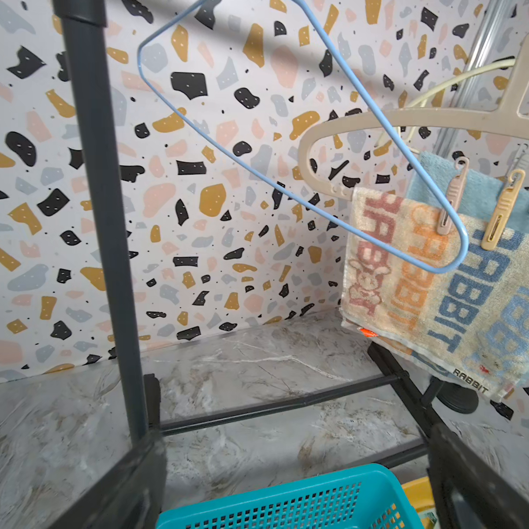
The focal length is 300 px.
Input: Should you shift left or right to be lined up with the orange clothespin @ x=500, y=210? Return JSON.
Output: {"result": "right"}
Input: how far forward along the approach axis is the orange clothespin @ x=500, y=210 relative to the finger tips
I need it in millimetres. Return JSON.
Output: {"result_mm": 255}
